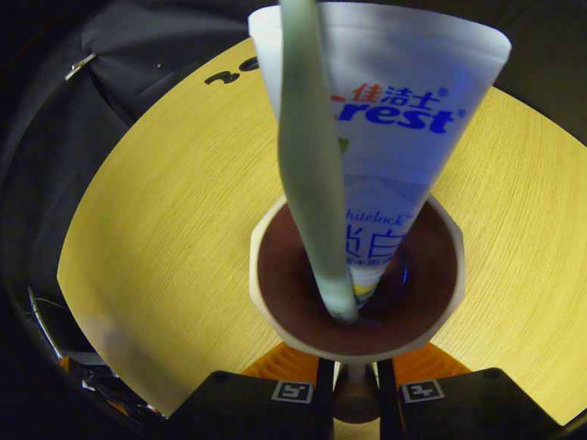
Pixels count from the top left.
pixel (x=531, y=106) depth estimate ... 17.5 centimeters.
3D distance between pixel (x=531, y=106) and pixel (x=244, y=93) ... 42.0 centimeters.
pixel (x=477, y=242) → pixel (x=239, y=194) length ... 23.6 centimeters.
